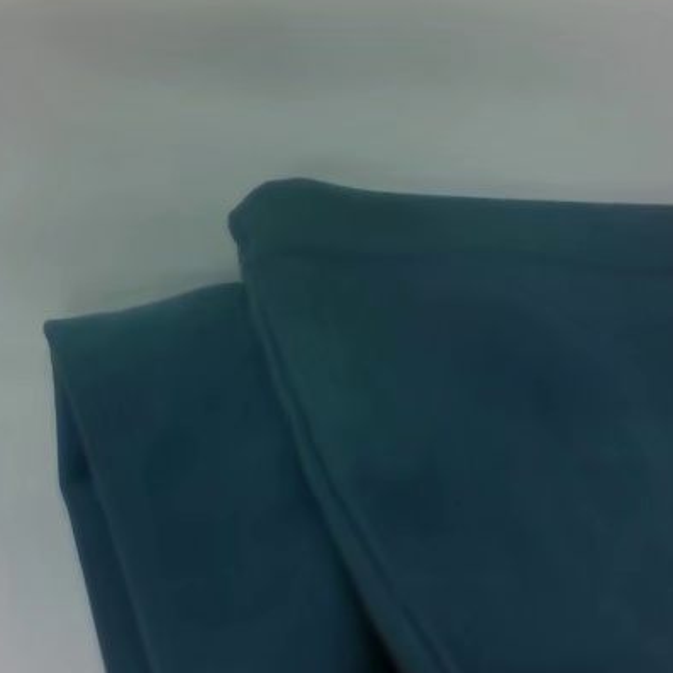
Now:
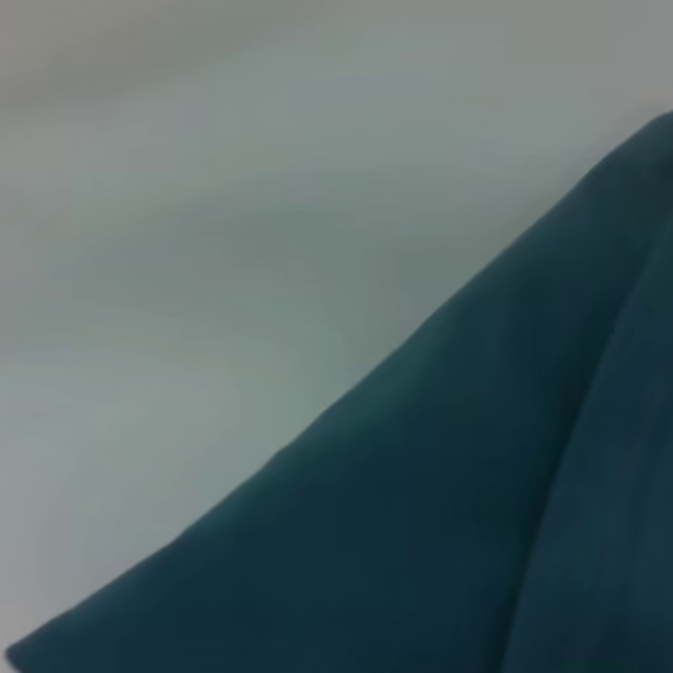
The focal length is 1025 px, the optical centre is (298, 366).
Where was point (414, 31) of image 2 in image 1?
[555, 61]
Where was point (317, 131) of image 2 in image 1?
[440, 119]
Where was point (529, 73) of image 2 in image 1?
[647, 140]
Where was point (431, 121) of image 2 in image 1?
[546, 149]
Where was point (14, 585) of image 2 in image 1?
[32, 436]
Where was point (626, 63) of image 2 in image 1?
out of view
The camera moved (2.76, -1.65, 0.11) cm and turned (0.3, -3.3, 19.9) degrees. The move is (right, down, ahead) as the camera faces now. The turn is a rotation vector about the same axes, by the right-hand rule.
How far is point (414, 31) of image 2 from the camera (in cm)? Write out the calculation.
In image 1: (555, 61)
Lens distortion: small
With the camera's turn undone = (555, 61) rotated by (-0.3, 3.3, -19.9) degrees = (496, -17)
Shift in x = 496 - 414 = 82 px
Pixels from centre = 496 - 298 = 198 px
Depth = (focal length · move right - pixels from centre · move ahead) / shift = (1025 · 2.76 - 198 · 0.11) / 82 = (2829 - 21.78) / 82 = 2807.22 / 82 = 34.2 cm
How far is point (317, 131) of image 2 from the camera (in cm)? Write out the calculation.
In image 1: (440, 119)
Lens distortion: small
With the camera's turn undone = (440, 119) rotated by (-0.3, 3.3, -19.9) degrees = (407, 79)
Shift in x = 407 - 317 = 90 px
Pixels from centre = 407 - 298 = 109 px
Depth = (focal length · move right - pixels from centre · move ahead) / shift = (1025 · 2.76 - 109 · 0.11) / 90 = (2829 - 11.99) / 90 = 2817.01 / 90 = 31.3 cm
